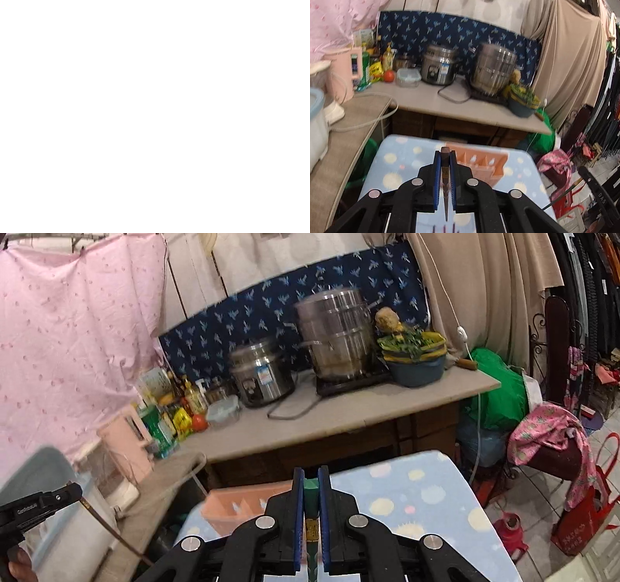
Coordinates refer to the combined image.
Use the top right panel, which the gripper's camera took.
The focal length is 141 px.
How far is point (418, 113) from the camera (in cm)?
84.0
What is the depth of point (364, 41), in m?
0.813
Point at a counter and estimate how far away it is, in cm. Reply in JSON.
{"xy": [468, 111], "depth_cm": 75.6}
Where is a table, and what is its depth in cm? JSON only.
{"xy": [403, 152], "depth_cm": 49.2}
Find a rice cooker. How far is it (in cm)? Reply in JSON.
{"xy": [440, 66], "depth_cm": 85.2}
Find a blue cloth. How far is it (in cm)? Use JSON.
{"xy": [445, 29], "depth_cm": 95.4}
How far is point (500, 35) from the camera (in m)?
0.964
